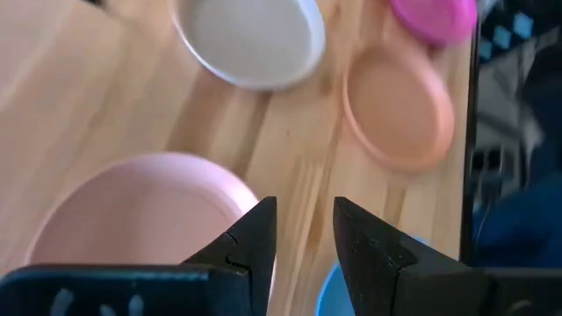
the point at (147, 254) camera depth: 26 cm.
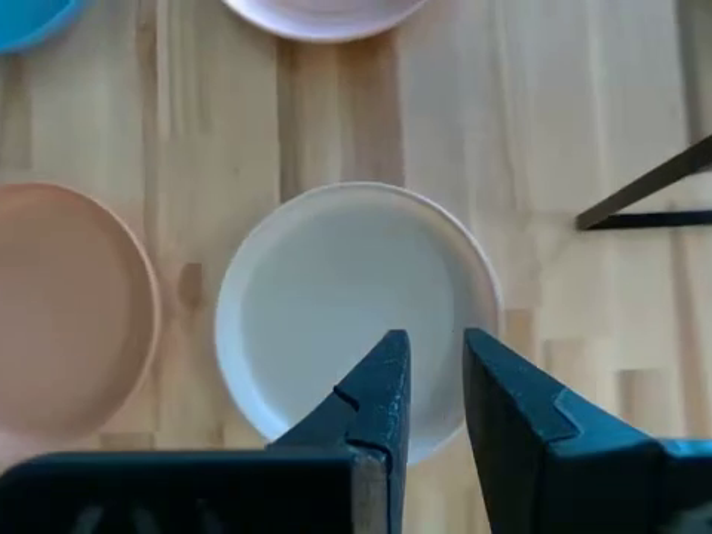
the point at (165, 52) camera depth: 36 cm.
